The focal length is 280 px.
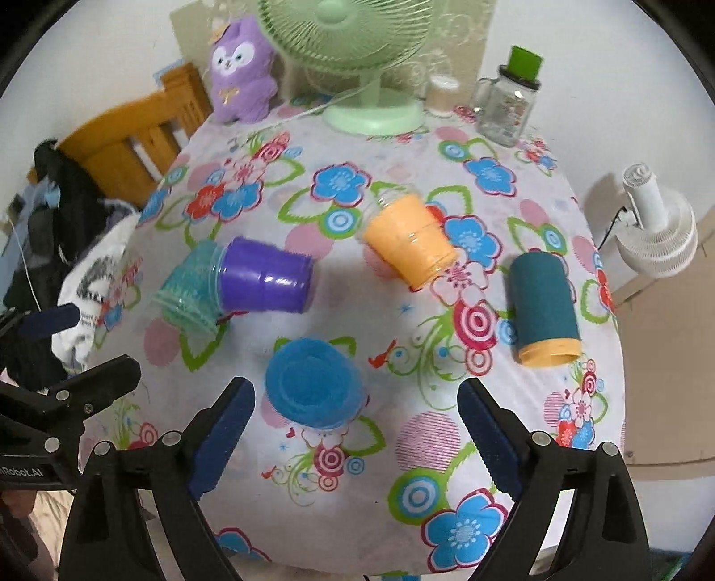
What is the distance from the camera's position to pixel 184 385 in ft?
0.76

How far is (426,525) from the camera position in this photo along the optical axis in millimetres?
181

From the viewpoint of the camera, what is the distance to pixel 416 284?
0.795 ft

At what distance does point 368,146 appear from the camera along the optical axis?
0.35 m

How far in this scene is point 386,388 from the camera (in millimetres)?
232

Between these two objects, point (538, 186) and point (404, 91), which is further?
point (404, 91)

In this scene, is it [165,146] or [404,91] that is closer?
[404,91]

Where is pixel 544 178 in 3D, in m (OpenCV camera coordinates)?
(0.313, -0.211, 0.342)

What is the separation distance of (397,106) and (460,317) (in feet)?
1.21

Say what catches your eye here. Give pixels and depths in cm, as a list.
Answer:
- purple cup [268, 279]: 21.1 cm
- orange cup [409, 239]: 22.4 cm
- blue cup [312, 384]: 15.8 cm
- teal cup [190, 291]: 20.3 cm

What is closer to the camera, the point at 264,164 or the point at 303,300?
the point at 303,300

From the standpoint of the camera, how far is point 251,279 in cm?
20.8

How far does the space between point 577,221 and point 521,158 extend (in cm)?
14.6

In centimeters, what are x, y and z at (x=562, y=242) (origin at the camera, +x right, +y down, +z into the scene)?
(28.5, -8.7, 29.2)

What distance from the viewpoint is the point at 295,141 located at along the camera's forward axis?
367 mm

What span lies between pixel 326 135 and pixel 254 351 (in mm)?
337

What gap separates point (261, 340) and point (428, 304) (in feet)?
0.54

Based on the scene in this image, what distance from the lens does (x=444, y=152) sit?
1.156 feet
